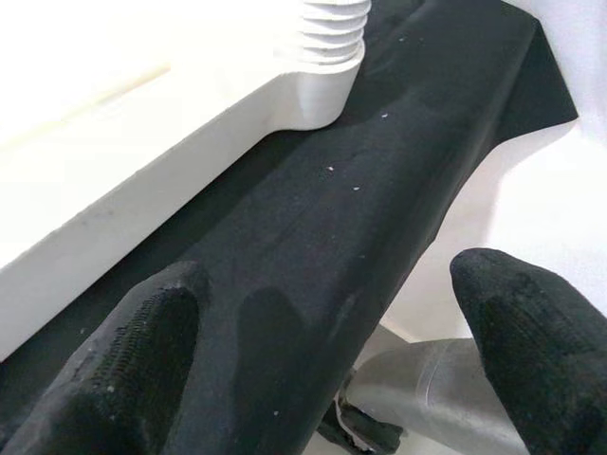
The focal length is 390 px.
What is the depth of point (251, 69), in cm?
16.7
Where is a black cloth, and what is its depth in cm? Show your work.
Pixel: (308, 234)
Edges: (220, 177), (370, 332)
Apparent span = √((370 − 220)² + (332 − 177)²) = 216 px
True span ≈ 9.8 cm
Distance = focal length × true span ÷ apparent span = 390 × 9.8 ÷ 216 = 17.7 cm
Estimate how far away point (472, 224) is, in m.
0.547
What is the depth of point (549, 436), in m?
0.066
